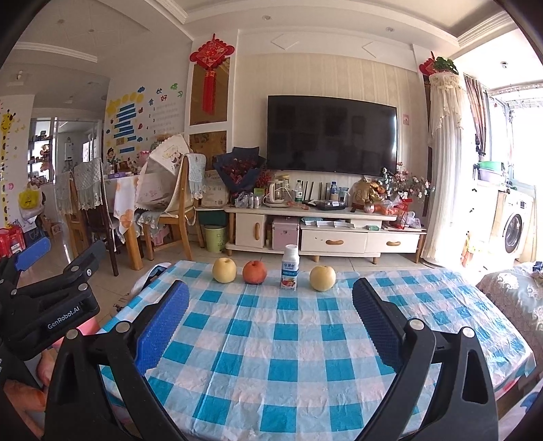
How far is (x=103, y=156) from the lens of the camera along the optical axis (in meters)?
2.153

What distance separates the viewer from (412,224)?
1.543m

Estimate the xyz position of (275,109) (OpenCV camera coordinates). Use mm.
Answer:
(33, -993, 1704)

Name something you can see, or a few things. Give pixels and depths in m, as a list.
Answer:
- green bin (216,238): 1.854 m
- TV cabinet (325,237): 1.651 m
- small white drink bottle (289,267): 0.589 m
- red apple (254,272): 0.622 m
- yellow fruit (224,270): 0.615 m
- blue-and-white check cloth (281,342): 0.400 m

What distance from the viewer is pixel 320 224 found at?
66.48 inches

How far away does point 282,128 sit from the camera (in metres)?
1.742

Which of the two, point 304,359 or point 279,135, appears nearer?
point 304,359

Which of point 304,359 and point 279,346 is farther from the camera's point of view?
point 279,346

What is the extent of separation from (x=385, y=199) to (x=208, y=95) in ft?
6.431

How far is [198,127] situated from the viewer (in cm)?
187.5

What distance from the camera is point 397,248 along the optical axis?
1.608m

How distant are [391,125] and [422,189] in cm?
65.7

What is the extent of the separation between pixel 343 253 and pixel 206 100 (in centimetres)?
194.1

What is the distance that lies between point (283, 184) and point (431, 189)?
53.06 inches

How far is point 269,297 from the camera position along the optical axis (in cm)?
57.0

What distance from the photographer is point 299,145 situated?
5.797 ft

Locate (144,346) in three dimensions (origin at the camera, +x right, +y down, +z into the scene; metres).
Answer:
(-0.051, 0.051, 0.062)

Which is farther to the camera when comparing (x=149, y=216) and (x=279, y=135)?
(x=279, y=135)
